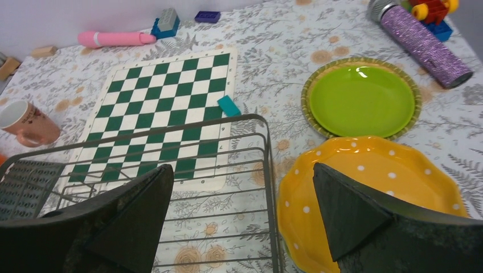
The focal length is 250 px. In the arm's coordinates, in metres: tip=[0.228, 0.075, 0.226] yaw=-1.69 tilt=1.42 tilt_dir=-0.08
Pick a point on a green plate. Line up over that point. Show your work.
Green plate: at (361, 96)
Where the gripper would land: (277, 229)
Gap right in the image ~ 0.148 m
Gap up in the image ~ 0.204 m
Image right, in the arm's axes = (cos(yaw), sin(yaw)) = (cos(-1.69), sin(-1.69)) = (-0.119, -0.993)
Image up, in the arm's axes = (-sin(yaw), cos(yaw)) = (0.993, -0.119)
Move = gap right * image right + gap up * image up = 0.148 * (-0.119, -0.993) + 0.204 * (0.993, -0.119) = (0.185, -0.171) m
Goal = tip + move = (0.228, 0.075) + (0.185, -0.171) = (0.413, -0.096) m
Length of the move = sqrt(0.185**2 + (-0.171)**2) = 0.252 m
Lined up to begin with (within 0.02 m)? 0.252 >= 0.02, so no
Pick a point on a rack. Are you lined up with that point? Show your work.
Rack: at (220, 238)
Where the gripper would land: (277, 229)
Gap right in the image ~ -0.085 m
Gap up in the image ~ -0.001 m
Image right, in the arm's axes = (cos(yaw), sin(yaw)) = (cos(-1.69), sin(-1.69)) = (-0.119, -0.993)
Image up, in the arm's axes = (-sin(yaw), cos(yaw)) = (0.993, -0.119)
Move = gap right * image right + gap up * image up = -0.085 * (-0.119, -0.993) + (-0.001) * (0.993, -0.119) = (0.009, 0.085) m
Goal = tip + move = (0.228, 0.075) + (0.009, 0.085) = (0.237, 0.160) m
Length of the move = sqrt(0.009**2 + 0.085**2) = 0.085 m
Lined up (within 0.02 m)? 0.085 >= 0.02, so no
